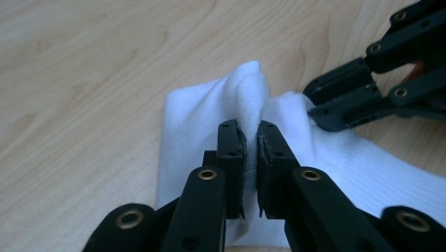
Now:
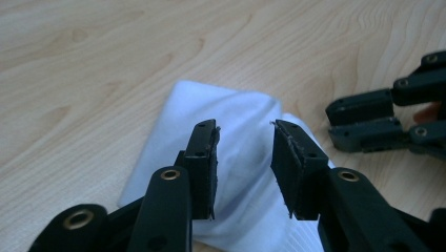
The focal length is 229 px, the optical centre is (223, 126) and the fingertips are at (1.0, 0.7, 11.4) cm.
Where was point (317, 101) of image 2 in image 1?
[287, 75]
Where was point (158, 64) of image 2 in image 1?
[122, 62]
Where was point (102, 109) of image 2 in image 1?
[68, 111]
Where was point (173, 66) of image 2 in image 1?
[137, 62]
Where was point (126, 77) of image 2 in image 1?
[91, 77]
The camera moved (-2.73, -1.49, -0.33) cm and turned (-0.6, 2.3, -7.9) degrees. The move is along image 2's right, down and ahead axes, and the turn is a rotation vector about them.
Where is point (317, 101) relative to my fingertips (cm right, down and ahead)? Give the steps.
In image 1: (287, 75)
Lens distortion: small
Without the rotation = (287, 75) rotated by (0.6, -2.3, 7.9) degrees = (284, 82)
Disparity in x = 284 − 317 = -33 px
Pixels from centre = 284 − 223 = 61 px
Depth = (focal length × move right − pixels from centre × move ahead) ÷ disparity = (229 × (-2.73) − 61 × (-0.33)) ÷ (-33) = (-625.17 − (-20.13)) ÷ (-33) = -605.04 ÷ (-33) = 18.3 cm
Right of the camera = (x − centre x) × depth ÷ focal length = (317 − 223) × 18.3 ÷ 229 = 7.5 cm
Down from the camera = (y − centre y) × depth ÷ focal length = (101 − 126) × 18.3 ÷ 229 = -2.0 cm
Offset = (right, down, depth) − fingertips = (7.5, -2.0, 18.3) − (1.0, 0.7, 11.4) = (6.5, -2.7, 6.9) cm
Between the fingers? no
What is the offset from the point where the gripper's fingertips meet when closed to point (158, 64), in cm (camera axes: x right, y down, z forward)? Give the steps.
In image 1: (122, 62)
Lens distortion: small
Without the rotation = (122, 62) rotated by (0.6, -2.3, 7.9) degrees = (121, 44)
Disparity in x = 121 − 158 = -37 px
Pixels from centre = 121 − 223 = -102 px
Depth = (focal length × move right − pixels from centre × move ahead) ÷ disparity = (229 × (-2.73) − (-102) × (-0.33)) ÷ (-37) = (-625.17 − 33.66) ÷ (-37) = -658.83 ÷ (-37) = 17.8 cm
Right of the camera = (x − centre x) × depth ÷ focal length = (158 − 223) × 17.8 ÷ 229 = -5.1 cm
Down from the camera = (y − centre y) × depth ÷ focal length = (64 − 126) × 17.8 ÷ 229 = -4.8 cm
Offset = (right, down, depth) − fingertips = (-5.1, -4.8, 17.8) − (1.0, 0.7, 11.4) = (-6.1, -5.5, 6.4) cm
Between the fingers? no
